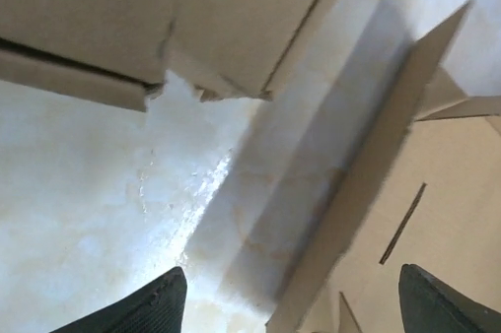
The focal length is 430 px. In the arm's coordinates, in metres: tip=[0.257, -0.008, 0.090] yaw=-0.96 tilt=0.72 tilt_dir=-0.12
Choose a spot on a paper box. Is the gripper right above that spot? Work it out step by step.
Paper box: pixel (246, 25)
Going straight down, the gripper lands at: (216, 212)
Gap right in the picture ≈ -0.011 m, after correcting for the viewing angle (in raw pixels, the point is right of the landing spot)
Gap up in the picture ≈ 0.081 m
Picture right, in the arm's axes = (cos(yaw), sin(yaw)) = (cos(-0.96), sin(-0.96)) = (0.574, -0.819)
Picture up, in the arm's axes = (-sin(yaw), cos(yaw)) = (0.819, 0.574)
Move = gap right × picture right + gap up × picture up = -0.011 × (0.574, -0.819) + 0.081 × (0.819, 0.574) = (0.060, 0.056) m
Target = tip + move = (0.257, -0.008) + (0.060, 0.056) = (0.317, 0.048) m
Length of the move = √(0.060² + 0.056²) = 0.082 m
Lined up (within 0.02 m)? 0.082 ≥ 0.02, so no
